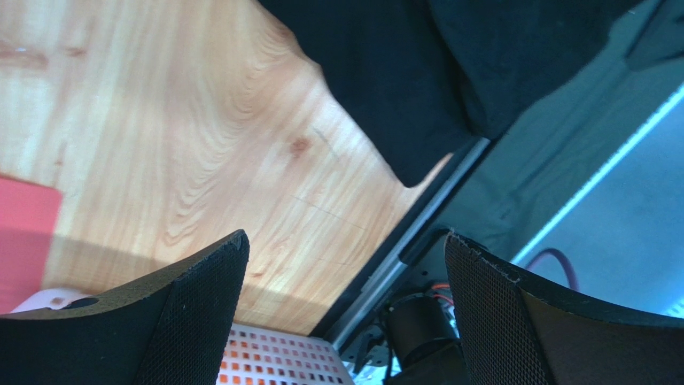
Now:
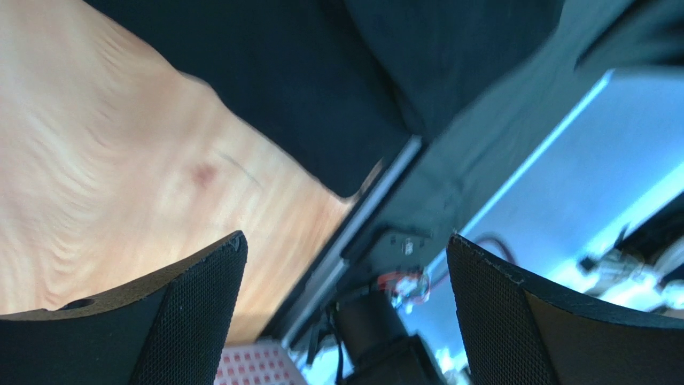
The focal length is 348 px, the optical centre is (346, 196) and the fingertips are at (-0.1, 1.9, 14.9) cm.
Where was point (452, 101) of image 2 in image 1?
[509, 101]
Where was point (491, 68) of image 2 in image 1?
[545, 76]
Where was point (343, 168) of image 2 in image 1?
[411, 156]
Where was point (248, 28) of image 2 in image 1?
[355, 26]
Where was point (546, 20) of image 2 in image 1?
[596, 35]
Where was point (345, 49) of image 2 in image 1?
[423, 51]
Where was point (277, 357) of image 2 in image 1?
[327, 353]
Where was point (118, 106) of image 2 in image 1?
[255, 81]
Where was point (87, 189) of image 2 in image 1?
[218, 144]
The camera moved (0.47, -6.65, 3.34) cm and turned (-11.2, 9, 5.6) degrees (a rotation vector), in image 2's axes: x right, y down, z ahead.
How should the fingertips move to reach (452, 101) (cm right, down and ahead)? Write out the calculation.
Match in image 1: (509, 101)
Lens distortion: small
With the camera's turn undone = (509, 101) rotated by (11.2, -9, -5.6) degrees = (443, 17)
Shift in y = 17 - 101 = -84 px
Pixels from centre = 17 - 196 = -179 px
Depth = (focal length × move down - pixels from centre × move ahead) / shift = (348 × (-6.65) - (-179) × 3.34) / (-84) = (-2314.2 - (-597.86)) / (-84) = -1716.34 / (-84) = 20.4 cm
Right of the camera = (x - centre x) × depth / focal length = (452 - 346) × 20.4 / 348 = 6.2 cm
Down from the camera = (y - centre y) × depth / focal length = (101 - 196) × 20.4 / 348 = -5.6 cm
Offset = (right, down, depth) - fingertips = (6.2, -5.6, 20.4) - (-0.1, 1.9, 14.9) = (6.3, -7.5, 5.5) cm
Would the fingertips close on that exact spot? no
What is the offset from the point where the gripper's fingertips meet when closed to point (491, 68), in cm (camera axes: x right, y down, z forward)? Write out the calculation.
Match in image 1: (545, 76)
Lens distortion: small
With the camera's turn undone = (545, 76) rotated by (11.2, -9, -5.6) degrees = (477, -12)
Shift in y = -12 - 68 = -80 px
Pixels from centre = -12 - 196 = -208 px
Depth = (focal length × move down - pixels from centre × move ahead) / shift = (348 × (-6.65) - (-208) × 3.34) / (-80) = (-2314.2 - (-694.72)) / (-80) = -1619.48 / (-80) = 20.2 cm
Right of the camera = (x - centre x) × depth / focal length = (491 - 346) × 20.2 / 348 = 8.4 cm
Down from the camera = (y - centre y) × depth / focal length = (68 - 196) × 20.2 / 348 = -7.4 cm
Offset = (right, down, depth) - fingertips = (8.4, -7.4, 20.2) - (-0.1, 1.9, 14.9) = (8.5, -9.3, 5.3) cm
Would the fingertips close on that exact spot? no
